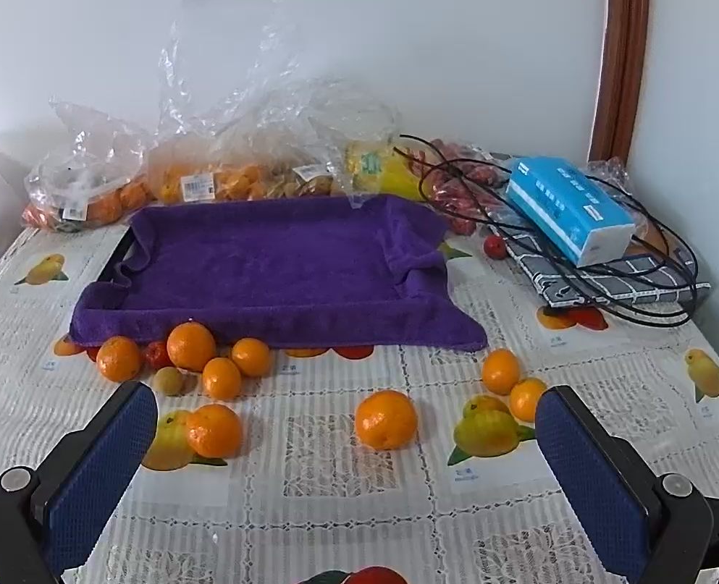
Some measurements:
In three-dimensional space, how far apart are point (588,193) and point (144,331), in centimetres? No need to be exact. 50 centimetres
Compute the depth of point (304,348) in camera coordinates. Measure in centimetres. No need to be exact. 40 centimetres
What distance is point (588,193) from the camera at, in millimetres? 470 millimetres
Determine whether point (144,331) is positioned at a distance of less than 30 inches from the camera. yes
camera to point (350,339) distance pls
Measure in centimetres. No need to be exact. 39 centimetres
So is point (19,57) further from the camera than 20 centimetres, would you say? yes
